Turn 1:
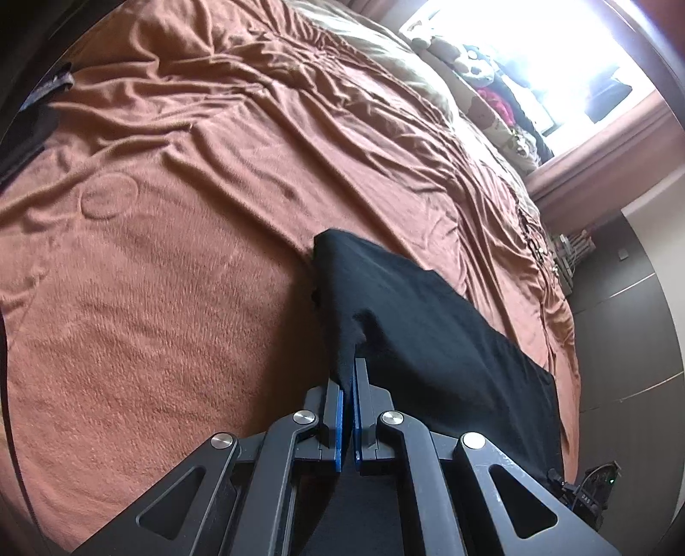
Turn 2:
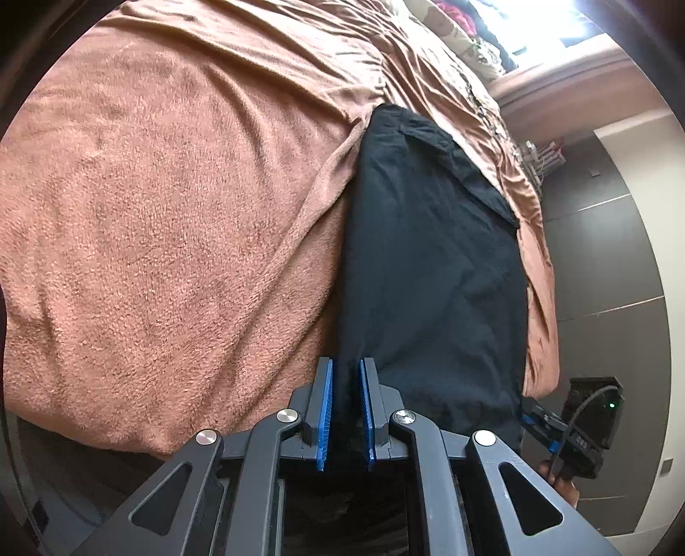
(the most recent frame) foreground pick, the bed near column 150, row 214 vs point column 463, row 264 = bed near column 150, row 214
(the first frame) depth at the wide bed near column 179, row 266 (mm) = 155
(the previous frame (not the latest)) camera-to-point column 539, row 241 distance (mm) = 774
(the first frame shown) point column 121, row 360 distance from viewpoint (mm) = 112
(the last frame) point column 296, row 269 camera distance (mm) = 139
